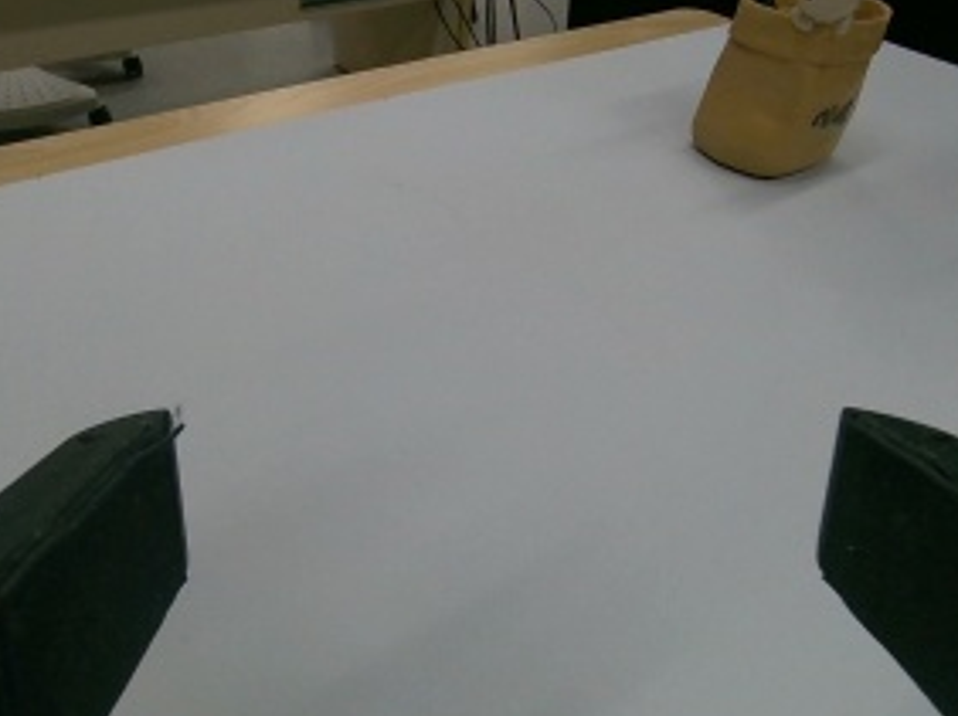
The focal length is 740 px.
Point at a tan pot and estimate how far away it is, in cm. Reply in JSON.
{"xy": [786, 79], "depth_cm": 35.9}
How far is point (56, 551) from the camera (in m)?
0.06
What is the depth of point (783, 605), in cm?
20.6
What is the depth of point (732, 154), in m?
0.39
